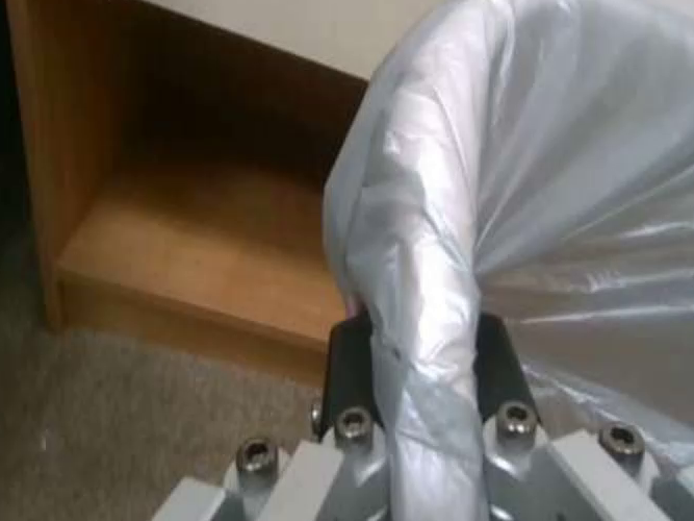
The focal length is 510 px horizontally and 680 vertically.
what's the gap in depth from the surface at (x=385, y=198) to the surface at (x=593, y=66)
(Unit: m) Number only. 0.028
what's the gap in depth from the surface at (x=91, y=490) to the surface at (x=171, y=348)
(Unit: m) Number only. 0.101
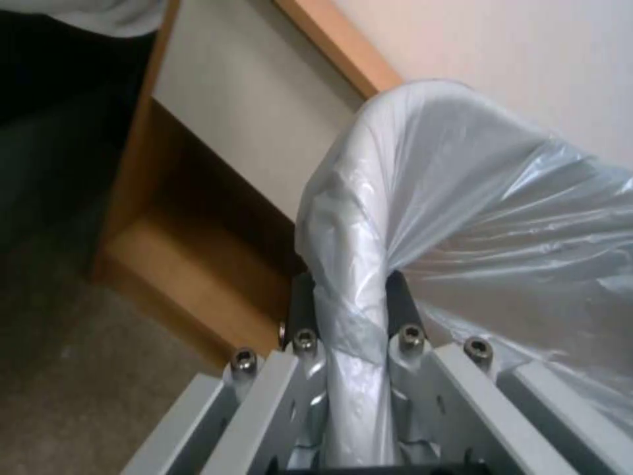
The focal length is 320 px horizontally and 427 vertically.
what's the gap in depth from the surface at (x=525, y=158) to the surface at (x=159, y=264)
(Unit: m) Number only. 0.371
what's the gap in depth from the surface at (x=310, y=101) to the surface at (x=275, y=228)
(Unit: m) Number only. 0.417
